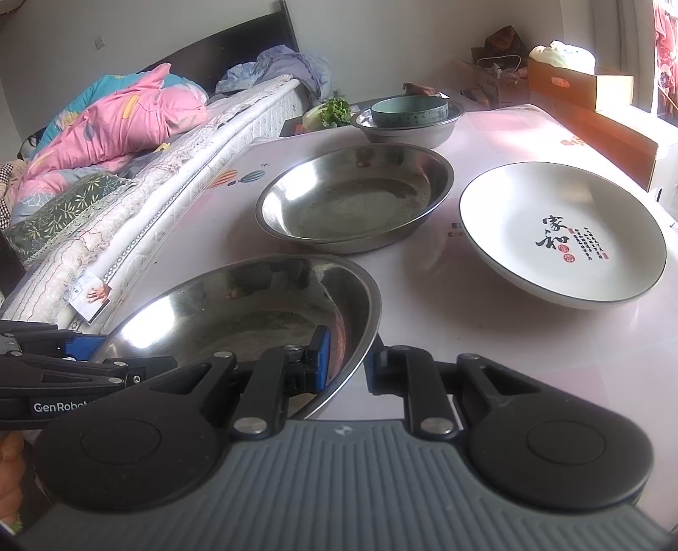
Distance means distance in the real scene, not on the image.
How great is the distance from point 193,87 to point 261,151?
0.798 m

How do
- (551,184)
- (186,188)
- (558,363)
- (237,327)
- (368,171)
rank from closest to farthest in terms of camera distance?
(558,363)
(237,327)
(551,184)
(368,171)
(186,188)

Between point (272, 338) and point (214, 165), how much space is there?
2.166 ft

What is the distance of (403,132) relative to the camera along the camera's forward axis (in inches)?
14.84

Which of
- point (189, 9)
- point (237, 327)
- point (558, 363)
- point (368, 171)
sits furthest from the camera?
point (189, 9)

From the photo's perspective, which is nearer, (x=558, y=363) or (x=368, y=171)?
(x=558, y=363)

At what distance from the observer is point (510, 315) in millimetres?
189

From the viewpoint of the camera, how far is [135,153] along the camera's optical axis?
2.496 feet

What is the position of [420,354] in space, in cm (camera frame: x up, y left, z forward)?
(-2.9, -2.3, 9.0)

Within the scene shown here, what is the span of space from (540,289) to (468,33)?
6.390 feet

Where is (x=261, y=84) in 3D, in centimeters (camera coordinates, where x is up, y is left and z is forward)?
(77.1, 35.8, 121.7)

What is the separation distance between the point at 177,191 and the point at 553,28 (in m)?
1.673

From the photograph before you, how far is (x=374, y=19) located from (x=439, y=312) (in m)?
1.890

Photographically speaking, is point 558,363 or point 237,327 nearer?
point 558,363

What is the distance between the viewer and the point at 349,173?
370 mm

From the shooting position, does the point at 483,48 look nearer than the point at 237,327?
No

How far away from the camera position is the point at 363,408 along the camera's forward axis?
0.167m

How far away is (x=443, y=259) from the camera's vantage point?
0.802 ft

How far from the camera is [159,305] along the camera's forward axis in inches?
7.85

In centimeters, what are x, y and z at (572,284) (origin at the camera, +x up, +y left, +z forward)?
(-1.8, -16.6, 18.5)

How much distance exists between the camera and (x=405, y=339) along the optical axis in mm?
198

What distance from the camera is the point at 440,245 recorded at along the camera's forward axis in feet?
0.842

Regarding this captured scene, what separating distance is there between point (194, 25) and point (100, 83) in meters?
1.022
